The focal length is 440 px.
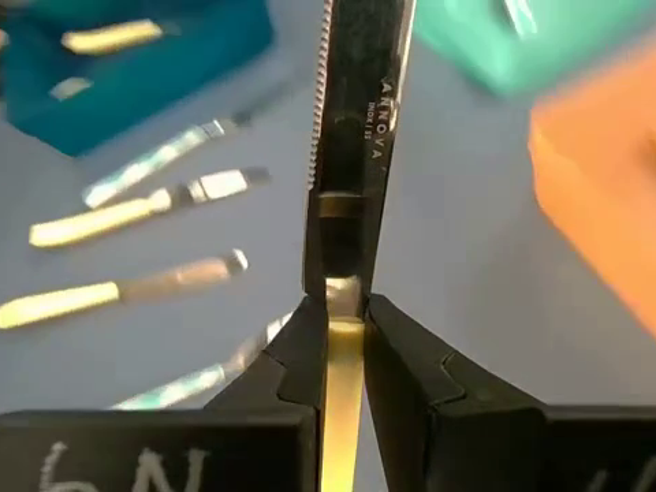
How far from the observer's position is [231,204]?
350 mm

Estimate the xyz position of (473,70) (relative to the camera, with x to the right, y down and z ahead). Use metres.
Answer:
(0.106, -0.128, 0.327)

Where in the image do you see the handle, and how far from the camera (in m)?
(343,397), 0.100 m

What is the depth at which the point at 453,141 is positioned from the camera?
321 millimetres

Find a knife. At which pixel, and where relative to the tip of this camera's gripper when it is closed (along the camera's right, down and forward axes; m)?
(346, 151), offset (-0.003, -0.037, -0.019)

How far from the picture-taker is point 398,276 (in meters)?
0.29

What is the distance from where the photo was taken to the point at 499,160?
1.003 ft

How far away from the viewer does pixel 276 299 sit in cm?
30.5

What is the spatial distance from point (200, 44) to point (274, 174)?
0.446ft

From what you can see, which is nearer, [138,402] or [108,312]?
[138,402]

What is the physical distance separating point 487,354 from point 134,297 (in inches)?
9.99

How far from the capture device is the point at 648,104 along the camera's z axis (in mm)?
270

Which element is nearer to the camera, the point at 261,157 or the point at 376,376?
the point at 376,376

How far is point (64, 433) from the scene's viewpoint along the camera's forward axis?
0.03m

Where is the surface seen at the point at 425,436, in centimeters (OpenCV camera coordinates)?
(1.5, 2.9, 6.8)

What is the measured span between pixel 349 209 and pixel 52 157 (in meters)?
0.45

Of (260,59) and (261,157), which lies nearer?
(261,157)

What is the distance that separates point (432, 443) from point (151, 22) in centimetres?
54.9

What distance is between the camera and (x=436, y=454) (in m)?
0.06
